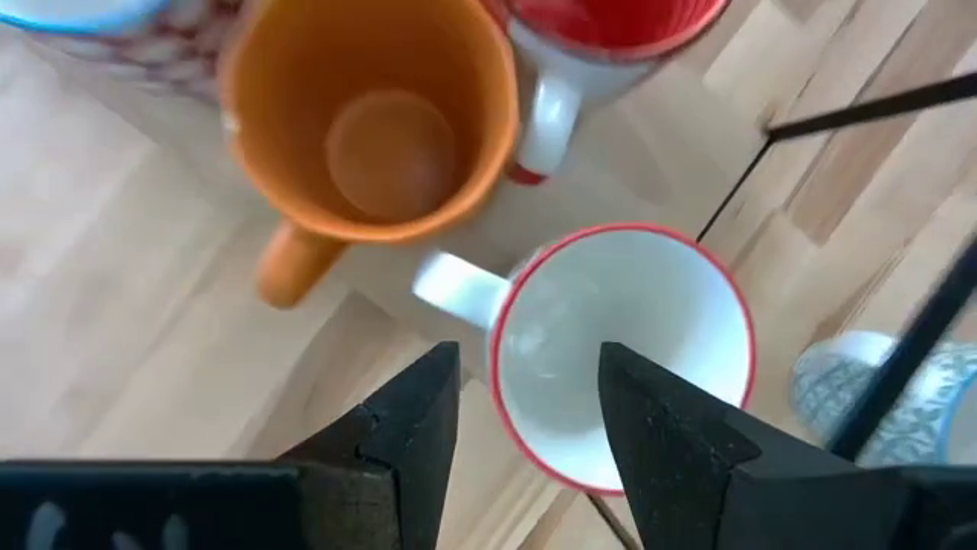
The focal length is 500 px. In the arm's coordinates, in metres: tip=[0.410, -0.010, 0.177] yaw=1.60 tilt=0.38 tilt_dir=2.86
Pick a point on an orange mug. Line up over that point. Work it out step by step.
Orange mug: pixel (368, 122)
Where the gripper would land: (512, 345)
Gap right in the picture ≈ -0.054 m
Gap up in the picture ≈ 0.097 m
Picture right, in the arm's axes = (cos(yaw), sin(yaw)) = (cos(1.60), sin(1.60)) = (-0.029, 1.000)
Picture up, in the arm's axes = (-sin(yaw), cos(yaw)) = (-1.000, -0.029)
Move = gap right * picture right + gap up * picture up = -0.054 * (-0.029, 1.000) + 0.097 * (-1.000, -0.029) = (-0.095, -0.057) m
Goal = tip + move = (0.410, -0.010) + (-0.095, -0.057) = (0.315, -0.067) m
Length of the move = sqrt((-0.095)^2 + (-0.057)^2) = 0.111 m
Lined up already (within 0.02 m)? 0.111 >= 0.02, so no
